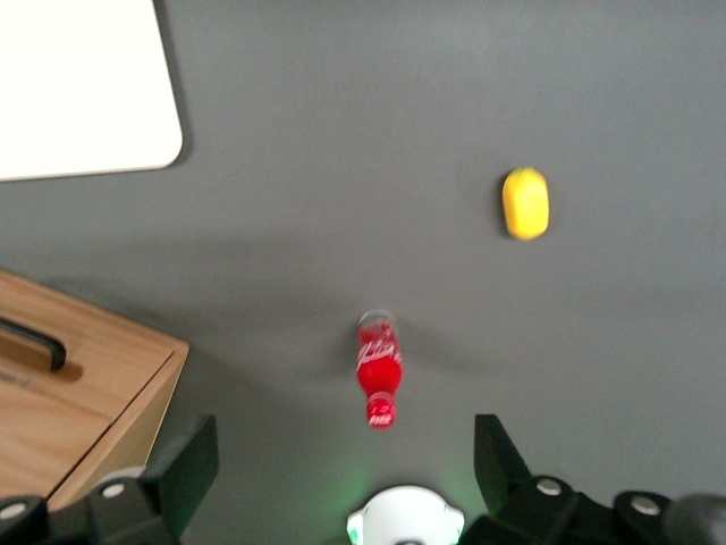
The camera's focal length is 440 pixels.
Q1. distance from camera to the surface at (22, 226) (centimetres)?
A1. 53.7 cm from the camera.

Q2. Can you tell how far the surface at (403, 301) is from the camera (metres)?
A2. I'd say 0.579 m.

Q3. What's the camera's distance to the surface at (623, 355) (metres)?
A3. 0.613 m or so.

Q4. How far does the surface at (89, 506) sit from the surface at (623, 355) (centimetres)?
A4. About 67.2 cm.

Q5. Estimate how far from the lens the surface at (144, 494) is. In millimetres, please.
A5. About 97 mm from the camera.

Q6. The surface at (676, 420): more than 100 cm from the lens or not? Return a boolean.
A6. false

